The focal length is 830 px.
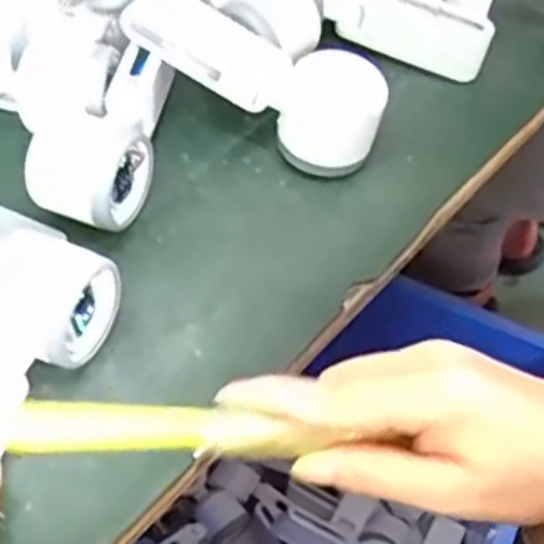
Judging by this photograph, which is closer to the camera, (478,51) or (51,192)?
(51,192)

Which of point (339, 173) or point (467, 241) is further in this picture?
point (467, 241)

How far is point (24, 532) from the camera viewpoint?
0.371m

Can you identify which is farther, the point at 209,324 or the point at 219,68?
the point at 219,68

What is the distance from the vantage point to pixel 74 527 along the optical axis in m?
0.374

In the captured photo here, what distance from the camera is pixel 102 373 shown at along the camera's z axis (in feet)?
1.382

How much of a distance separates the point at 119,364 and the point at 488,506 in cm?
20.6

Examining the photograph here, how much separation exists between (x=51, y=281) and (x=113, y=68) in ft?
0.532

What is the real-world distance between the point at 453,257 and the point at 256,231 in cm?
55.9

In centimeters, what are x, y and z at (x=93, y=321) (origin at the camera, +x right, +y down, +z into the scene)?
(-9.1, 2.5, 41.7)

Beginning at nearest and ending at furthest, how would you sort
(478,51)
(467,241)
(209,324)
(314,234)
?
(209,324), (314,234), (478,51), (467,241)

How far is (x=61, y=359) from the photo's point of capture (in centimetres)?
40.9

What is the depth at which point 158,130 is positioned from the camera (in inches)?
20.77

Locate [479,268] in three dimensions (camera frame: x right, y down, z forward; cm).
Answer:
(25.4, -0.4, 103.0)

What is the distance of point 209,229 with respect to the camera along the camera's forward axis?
0.492 m

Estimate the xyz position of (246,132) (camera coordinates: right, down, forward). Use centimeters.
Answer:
(-1.7, -9.1, 54.4)

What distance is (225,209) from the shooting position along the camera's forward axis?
0.503 metres

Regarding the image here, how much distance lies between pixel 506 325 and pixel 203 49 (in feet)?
1.693

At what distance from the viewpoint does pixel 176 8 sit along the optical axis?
1.709 ft

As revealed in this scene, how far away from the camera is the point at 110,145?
462 mm

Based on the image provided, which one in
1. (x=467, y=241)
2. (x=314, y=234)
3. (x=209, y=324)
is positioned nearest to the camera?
(x=209, y=324)

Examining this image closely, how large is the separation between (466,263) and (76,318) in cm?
68.7

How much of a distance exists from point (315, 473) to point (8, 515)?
154mm
